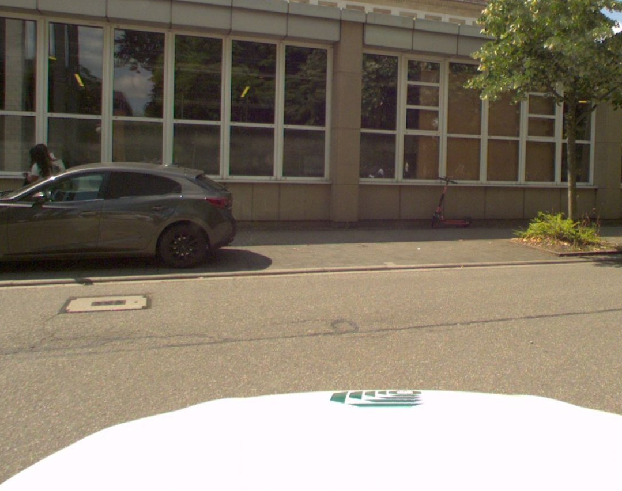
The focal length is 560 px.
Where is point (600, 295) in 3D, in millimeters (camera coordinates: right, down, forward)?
(3679, 629, 6839)

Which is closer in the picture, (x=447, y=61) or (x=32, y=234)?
(x=32, y=234)

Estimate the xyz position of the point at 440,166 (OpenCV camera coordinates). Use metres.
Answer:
(3.29, -1.96, 13.59)

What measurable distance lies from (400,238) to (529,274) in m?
3.66

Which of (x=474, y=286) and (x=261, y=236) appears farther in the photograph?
(x=261, y=236)

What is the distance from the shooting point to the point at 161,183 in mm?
8257

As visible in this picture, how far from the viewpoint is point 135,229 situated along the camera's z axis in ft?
26.4

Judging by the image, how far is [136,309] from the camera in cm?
616

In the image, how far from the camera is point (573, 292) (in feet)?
22.8

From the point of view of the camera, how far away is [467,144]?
13.8 m

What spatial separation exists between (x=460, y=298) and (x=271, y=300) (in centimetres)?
221

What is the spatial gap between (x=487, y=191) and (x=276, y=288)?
27.8 ft

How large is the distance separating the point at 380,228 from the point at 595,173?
6597mm

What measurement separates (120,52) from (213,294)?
25.9 feet

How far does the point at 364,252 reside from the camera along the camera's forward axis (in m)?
9.82

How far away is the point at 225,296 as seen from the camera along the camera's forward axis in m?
6.89

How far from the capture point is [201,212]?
8292 mm

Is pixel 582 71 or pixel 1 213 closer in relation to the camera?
pixel 1 213

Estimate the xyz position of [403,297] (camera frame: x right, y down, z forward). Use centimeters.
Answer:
(111, 60, 661)

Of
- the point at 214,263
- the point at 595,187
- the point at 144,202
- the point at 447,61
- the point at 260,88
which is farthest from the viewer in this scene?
the point at 260,88

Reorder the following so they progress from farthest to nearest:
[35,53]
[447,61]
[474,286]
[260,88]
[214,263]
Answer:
1. [260,88]
2. [447,61]
3. [35,53]
4. [214,263]
5. [474,286]

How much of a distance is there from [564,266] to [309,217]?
563cm

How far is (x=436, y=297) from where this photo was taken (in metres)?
6.66
